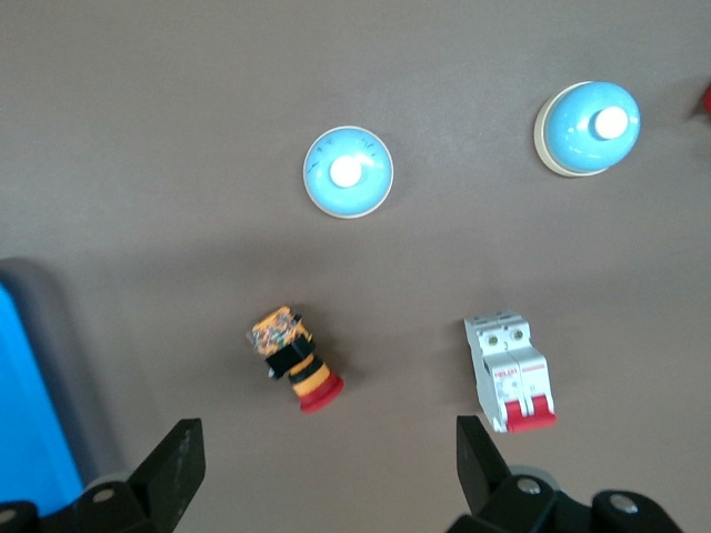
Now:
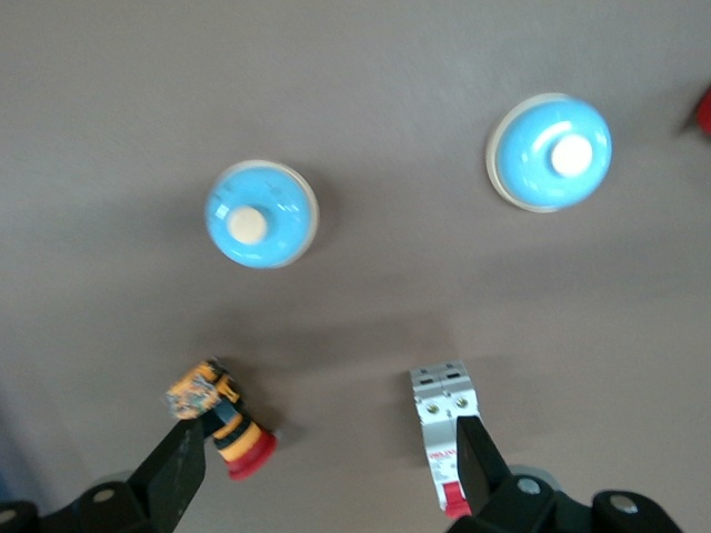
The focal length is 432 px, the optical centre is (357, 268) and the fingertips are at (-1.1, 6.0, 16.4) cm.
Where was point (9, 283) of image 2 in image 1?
[113, 232]
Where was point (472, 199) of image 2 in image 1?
[521, 166]
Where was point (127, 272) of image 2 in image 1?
[220, 222]
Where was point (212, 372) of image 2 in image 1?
[291, 313]
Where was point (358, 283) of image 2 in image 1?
[423, 236]
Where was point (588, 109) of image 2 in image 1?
[622, 90]
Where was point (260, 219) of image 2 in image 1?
[356, 168]
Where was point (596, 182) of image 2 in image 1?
[627, 149]
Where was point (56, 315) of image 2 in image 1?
[151, 263]
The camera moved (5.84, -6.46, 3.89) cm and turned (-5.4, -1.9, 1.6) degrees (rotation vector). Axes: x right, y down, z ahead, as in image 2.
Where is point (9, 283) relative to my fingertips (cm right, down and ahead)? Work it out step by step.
Same point in image 1: (113, 232)
Lens distortion: small
With the camera's turn undone = (113, 232) rotated by (5.4, 1.9, -1.6) degrees = (127, 198)
Disparity in x = 127 - 9 = 118 px
Pixels from centre = 127 - 357 = -230 px
Depth = (focal length * move right - pixels from centre * move ahead) / disparity = (432 * 5.84 - (-230) * 3.89) / 118 = (2522.88 - (-894.7)) / 118 = 3417.58 / 118 = 29.0 cm
Right of the camera: about -23.7 cm
Down from the camera: about 1.0 cm
From the fingertips = (right, down, depth) - fingertips = (-23.7, 1.0, 29.0) - (-1.1, 6.0, 16.4) = (-22.6, -5.0, 12.6) cm
Is that point where the fingertips would close? no
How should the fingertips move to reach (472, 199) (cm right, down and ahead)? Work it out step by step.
Same point in image 1: (521, 166)
Lens distortion: small
With the camera's turn undone = (521, 166) rotated by (5.4, 1.9, -1.6) degrees = (539, 115)
Disparity in y = 115 - 199 = -84 px
Pixels from centre = 115 - 268 = -153 px
Depth = (focal length * move down - pixels from centre * move ahead) / disparity = (432 * (-6.46) - (-153) * 3.89) / (-84) = (-2790.72 - (-595.17)) / (-84) = -2195.55 / (-84) = 26.1 cm
Right of the camera = (x - centre x) * depth / focal length = (472 - 357) * 26.1 / 432 = 6.9 cm
Down from the camera = (y - centre y) * depth / focal length = (199 - 268) * 26.1 / 432 = -4.2 cm
From the fingertips = (right, down, depth) - fingertips = (6.9, -4.2, 26.1) - (-1.1, 6.0, 16.4) = (8.0, -10.2, 9.7) cm
Is that point where the fingertips would close? no
